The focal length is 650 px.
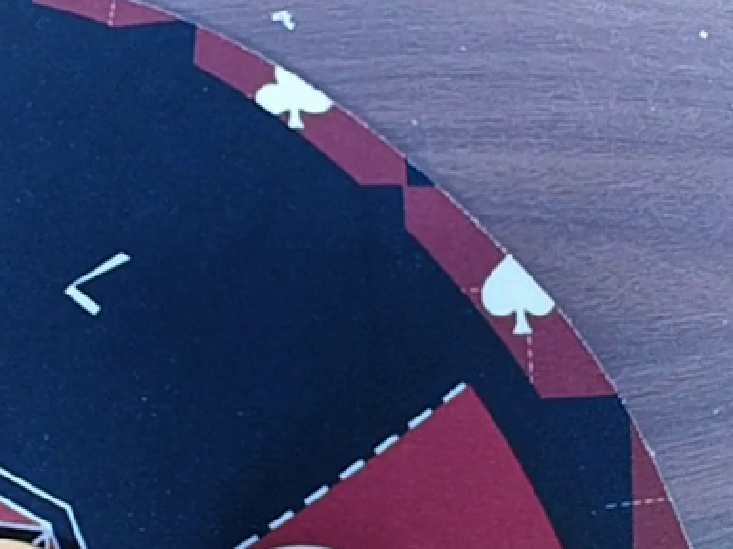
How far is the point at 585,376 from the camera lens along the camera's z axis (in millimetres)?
118

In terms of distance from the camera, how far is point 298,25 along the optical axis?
13.7 cm

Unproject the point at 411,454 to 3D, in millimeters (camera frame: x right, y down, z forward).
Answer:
(8, 32, 112)

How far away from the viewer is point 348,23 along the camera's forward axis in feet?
0.454

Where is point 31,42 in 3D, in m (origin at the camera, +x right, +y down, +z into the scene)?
(-0.077, -0.055, 0.130)

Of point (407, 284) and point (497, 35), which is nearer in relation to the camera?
point (407, 284)

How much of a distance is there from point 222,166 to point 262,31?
36mm

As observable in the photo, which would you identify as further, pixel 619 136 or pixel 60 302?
pixel 619 136

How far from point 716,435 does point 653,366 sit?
21 millimetres

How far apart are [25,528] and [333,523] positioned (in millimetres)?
58

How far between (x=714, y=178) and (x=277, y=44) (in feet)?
0.341

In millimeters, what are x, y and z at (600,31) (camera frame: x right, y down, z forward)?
(58, -58, 143)

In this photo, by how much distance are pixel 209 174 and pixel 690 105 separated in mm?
112

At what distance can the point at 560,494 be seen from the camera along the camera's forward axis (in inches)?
4.39

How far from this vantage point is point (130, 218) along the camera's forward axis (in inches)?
4.73

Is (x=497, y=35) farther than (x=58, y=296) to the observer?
Yes

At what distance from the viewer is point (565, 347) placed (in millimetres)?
119

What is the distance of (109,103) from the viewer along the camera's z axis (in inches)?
4.98

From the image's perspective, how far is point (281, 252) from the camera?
0.395ft

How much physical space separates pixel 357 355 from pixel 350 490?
2.4 centimetres

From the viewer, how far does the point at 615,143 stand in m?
0.135
